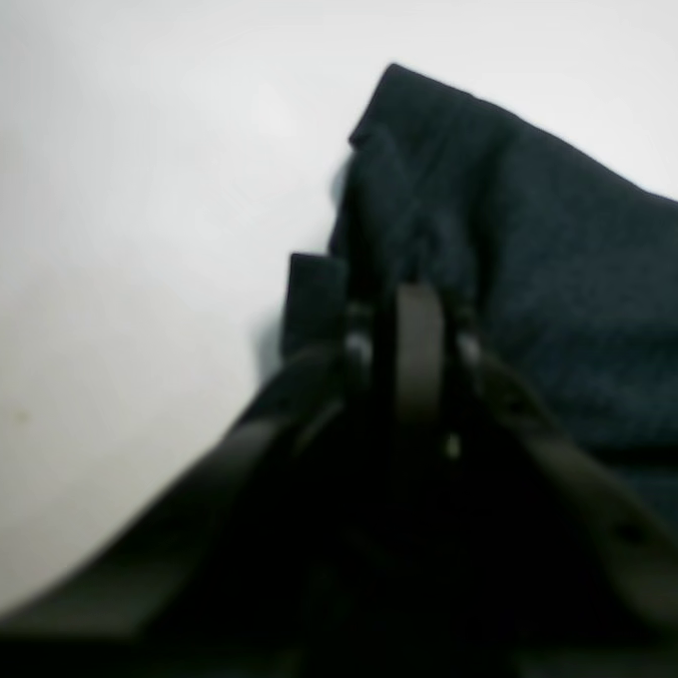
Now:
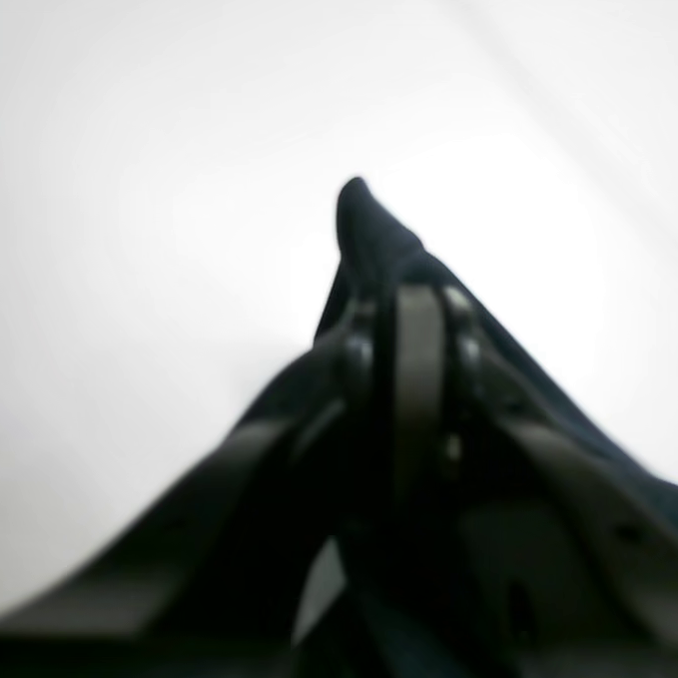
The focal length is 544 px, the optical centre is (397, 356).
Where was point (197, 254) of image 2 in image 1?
out of view
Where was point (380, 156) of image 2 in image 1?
out of view
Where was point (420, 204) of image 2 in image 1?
out of view
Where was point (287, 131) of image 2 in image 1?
out of view
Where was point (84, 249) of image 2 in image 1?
out of view
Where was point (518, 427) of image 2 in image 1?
on the gripper
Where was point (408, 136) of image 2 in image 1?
out of view
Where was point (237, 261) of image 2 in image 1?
out of view
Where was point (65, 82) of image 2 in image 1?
out of view
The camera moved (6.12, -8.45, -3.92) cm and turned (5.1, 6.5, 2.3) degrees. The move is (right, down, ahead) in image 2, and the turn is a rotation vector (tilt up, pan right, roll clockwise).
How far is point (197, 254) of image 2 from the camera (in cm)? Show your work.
Same point in image 1: out of view, so can't triangulate
Depth by eye ≈ 20.1 cm
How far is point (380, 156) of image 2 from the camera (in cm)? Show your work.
Same point in image 1: out of view, so can't triangulate
Depth by eye ≈ 23.1 cm
